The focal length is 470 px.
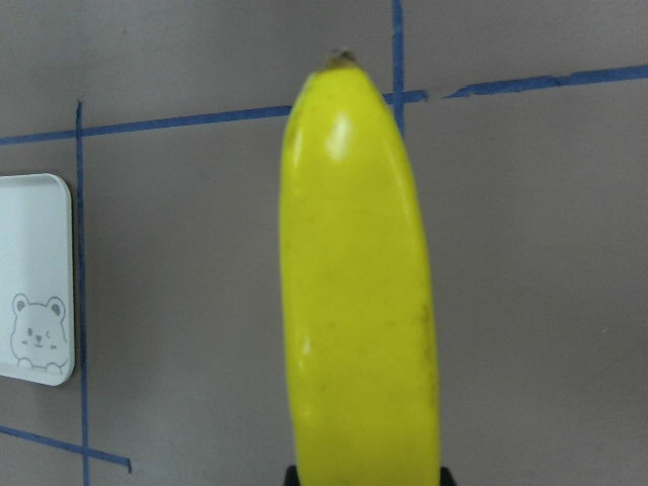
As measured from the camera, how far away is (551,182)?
375 mm

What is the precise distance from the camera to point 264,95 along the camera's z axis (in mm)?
474

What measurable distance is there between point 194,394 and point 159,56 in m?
0.380

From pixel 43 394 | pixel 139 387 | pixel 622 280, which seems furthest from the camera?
pixel 43 394

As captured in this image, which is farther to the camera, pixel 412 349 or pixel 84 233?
pixel 84 233

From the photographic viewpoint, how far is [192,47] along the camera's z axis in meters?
0.506

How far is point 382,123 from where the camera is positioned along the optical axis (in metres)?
0.121

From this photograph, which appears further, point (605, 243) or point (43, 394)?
point (43, 394)

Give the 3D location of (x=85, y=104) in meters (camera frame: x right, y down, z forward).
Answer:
(-0.293, -0.167, 0.572)

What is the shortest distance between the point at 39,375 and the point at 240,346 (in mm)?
315

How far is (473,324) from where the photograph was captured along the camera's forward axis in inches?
15.83

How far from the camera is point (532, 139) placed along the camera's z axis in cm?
38.0

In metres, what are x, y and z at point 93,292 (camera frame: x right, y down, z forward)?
(-0.285, 0.062, 0.576)

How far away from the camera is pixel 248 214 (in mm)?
486

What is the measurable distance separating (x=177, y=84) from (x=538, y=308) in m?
0.428

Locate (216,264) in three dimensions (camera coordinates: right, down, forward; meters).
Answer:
(-0.117, 0.025, 0.504)

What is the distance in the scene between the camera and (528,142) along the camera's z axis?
0.381 m

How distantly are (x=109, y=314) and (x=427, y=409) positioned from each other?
0.535 metres

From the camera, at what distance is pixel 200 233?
0.510m

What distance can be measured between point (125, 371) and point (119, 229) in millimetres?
170

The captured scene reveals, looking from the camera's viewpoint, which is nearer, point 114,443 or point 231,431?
point 231,431

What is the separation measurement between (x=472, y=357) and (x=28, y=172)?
23.26 inches

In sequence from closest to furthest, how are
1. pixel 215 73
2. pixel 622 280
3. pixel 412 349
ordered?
pixel 412 349, pixel 622 280, pixel 215 73
